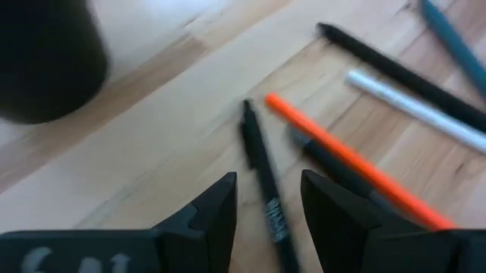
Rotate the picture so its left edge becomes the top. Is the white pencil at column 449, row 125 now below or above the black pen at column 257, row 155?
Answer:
below
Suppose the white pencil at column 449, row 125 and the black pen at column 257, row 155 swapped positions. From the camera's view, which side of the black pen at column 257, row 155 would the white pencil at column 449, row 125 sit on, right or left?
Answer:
left
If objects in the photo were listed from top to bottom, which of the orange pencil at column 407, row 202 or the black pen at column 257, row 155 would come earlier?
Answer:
the black pen
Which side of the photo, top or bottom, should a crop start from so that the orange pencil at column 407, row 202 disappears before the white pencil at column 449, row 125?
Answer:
bottom
